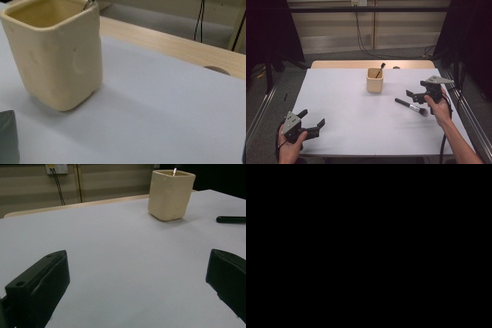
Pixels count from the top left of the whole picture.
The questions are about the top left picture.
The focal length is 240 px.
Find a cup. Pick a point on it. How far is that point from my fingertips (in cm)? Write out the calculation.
Where the fingertips would meet: at (127, 117), depth ≈ 11.2 cm
Cup: at (55, 48), depth ≈ 22.2 cm
Forward = object depth - fingertip depth = 22.2 - 11.2 = 11.0 cm
Right of the fingertips ≈ -5.8 cm
Down from the fingertips ≈ -5.7 cm
Total distance = sqrt(forward^2 + right^2 + down^2) = sqrt(11.0^2 + (-5.8)^2 + (-5.7)^2) = 13.7 cm
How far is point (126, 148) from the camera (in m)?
0.244
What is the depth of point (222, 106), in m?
0.282
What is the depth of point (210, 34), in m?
1.460
